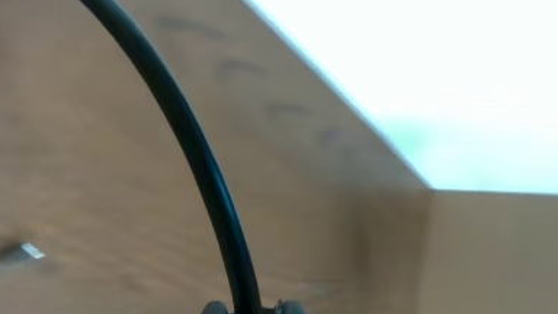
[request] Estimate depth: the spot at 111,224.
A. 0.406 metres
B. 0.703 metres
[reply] A. 0.406 metres
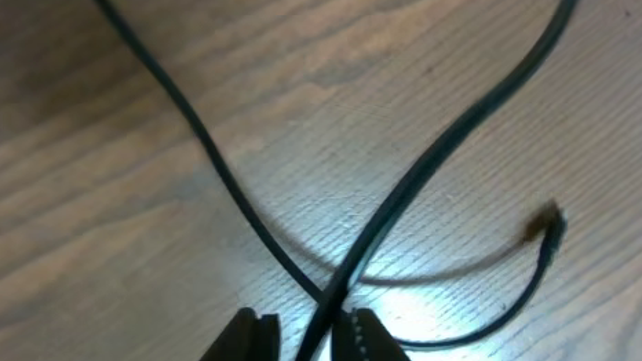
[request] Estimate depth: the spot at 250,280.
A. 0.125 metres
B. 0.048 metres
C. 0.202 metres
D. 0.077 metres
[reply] C. 0.202 metres
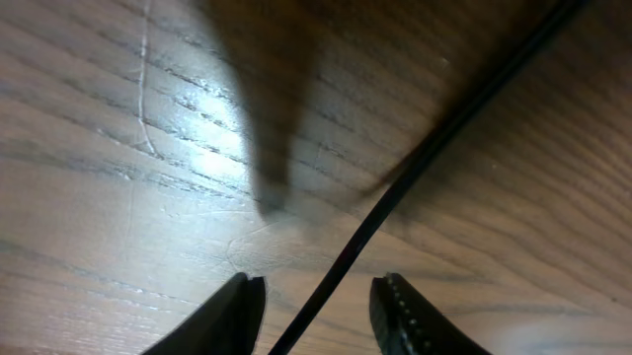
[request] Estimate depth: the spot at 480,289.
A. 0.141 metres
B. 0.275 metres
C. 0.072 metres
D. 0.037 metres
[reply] A. 0.141 metres
